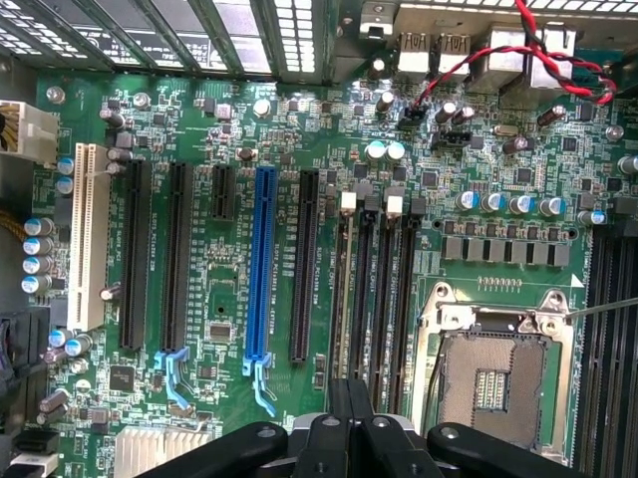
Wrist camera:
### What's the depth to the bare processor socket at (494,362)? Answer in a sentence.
From the viewpoint of this photo, the bare processor socket at (494,362) is 19.3 cm away.

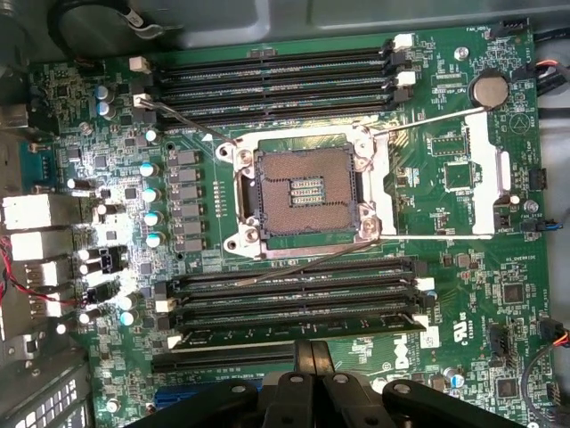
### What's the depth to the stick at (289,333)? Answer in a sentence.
From the viewpoint of this photo, the stick at (289,333) is 19.9 cm away.

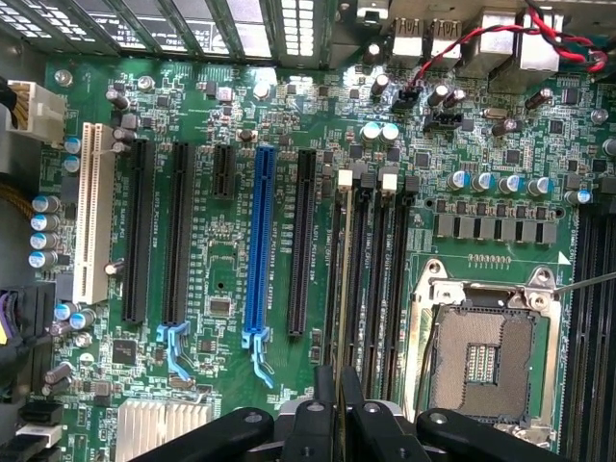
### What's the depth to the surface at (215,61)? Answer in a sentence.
From the viewpoint of this photo, the surface at (215,61) is 19.2 cm away.

